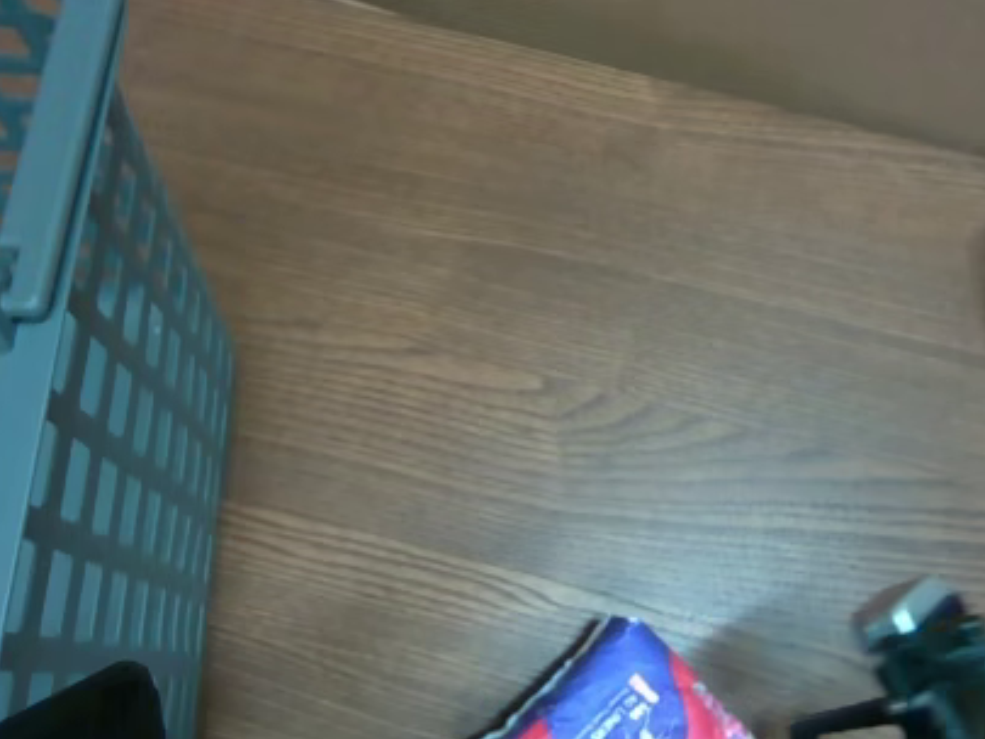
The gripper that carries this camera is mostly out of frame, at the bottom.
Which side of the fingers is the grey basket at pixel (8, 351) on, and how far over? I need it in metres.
left: 0.147m

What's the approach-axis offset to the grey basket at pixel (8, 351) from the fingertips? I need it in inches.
4.9in

